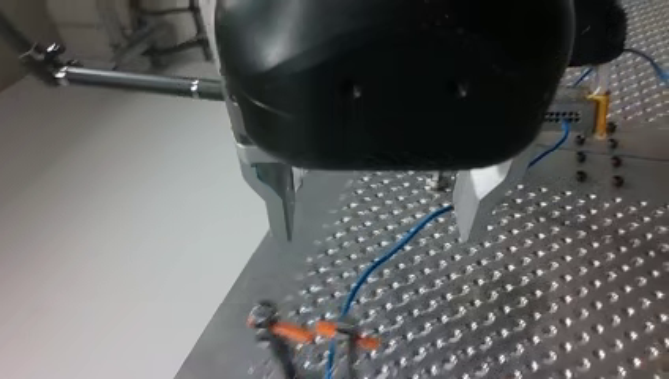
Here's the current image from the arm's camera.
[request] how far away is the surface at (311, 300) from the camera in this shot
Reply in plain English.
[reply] The surface at (311, 300) sits about 14.3 inches away.
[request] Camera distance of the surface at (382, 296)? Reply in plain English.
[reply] 14.2 inches or so.
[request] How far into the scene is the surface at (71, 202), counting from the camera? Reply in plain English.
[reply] Estimated at 64.5 inches.
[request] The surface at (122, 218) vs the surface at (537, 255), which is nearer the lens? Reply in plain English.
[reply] The nearer one is the surface at (537, 255).
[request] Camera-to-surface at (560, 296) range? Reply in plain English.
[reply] That's 13.6 inches.
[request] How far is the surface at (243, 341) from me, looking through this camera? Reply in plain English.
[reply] It's roughly 13.4 inches from the lens.
